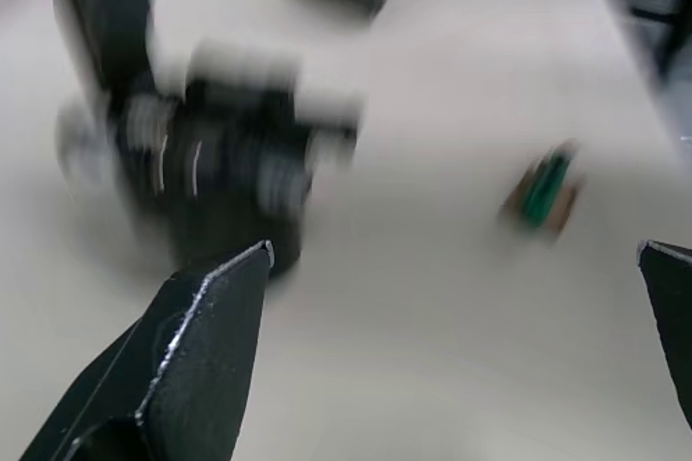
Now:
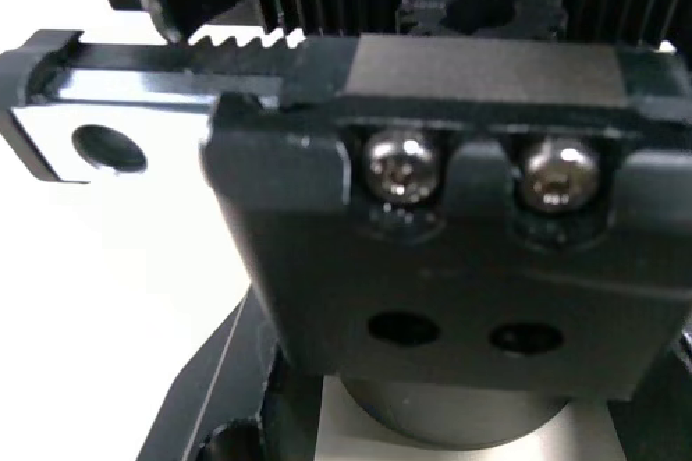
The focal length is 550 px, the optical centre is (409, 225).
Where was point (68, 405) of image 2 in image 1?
[67, 269]
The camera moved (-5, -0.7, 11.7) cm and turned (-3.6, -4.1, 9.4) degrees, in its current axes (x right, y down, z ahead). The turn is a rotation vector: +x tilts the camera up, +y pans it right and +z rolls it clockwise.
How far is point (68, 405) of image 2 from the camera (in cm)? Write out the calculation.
Same point in image 1: (67, 269)
Lens distortion: small
With the camera's turn undone = (67, 269) rotated by (3.6, 4.1, -9.4) degrees = (129, 283)
Disparity in y = 283 - 405 = -122 px
Pixels from centre = 283 - 225 = 58 px
Depth = (focal length * move down - pixels from centre * move ahead) / disparity = (550 * (-0.7) - 58 * 11.7) / (-122) = (-385 - 678.6) / (-122) = -1063.6 / (-122) = 8.7 cm
